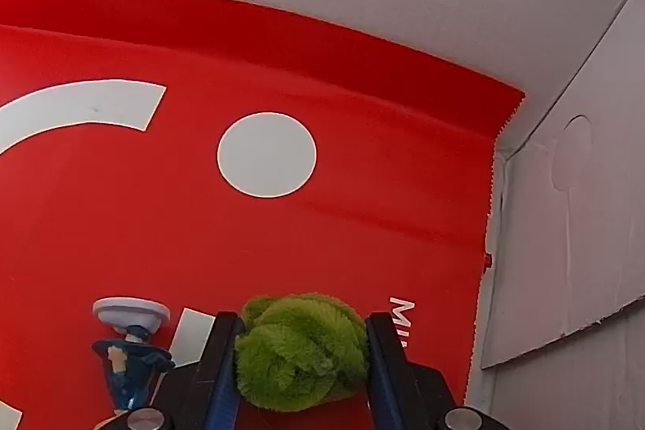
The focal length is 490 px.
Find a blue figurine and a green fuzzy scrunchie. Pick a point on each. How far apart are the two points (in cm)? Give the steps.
Blue figurine: at (131, 361), depth: about 10.9 cm
Green fuzzy scrunchie: at (305, 347), depth: about 10.0 cm
Gap across the image: about 4.3 cm
Depth gap = 10.9 - 10.0 = 0.9 cm
Total distance = sqrt(gap across the image^2 + depth gap^2) = sqrt(4.3^2 + 0.9^2) = 4.4 cm
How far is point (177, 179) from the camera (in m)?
0.151
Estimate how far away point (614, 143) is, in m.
0.102
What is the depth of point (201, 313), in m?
0.132
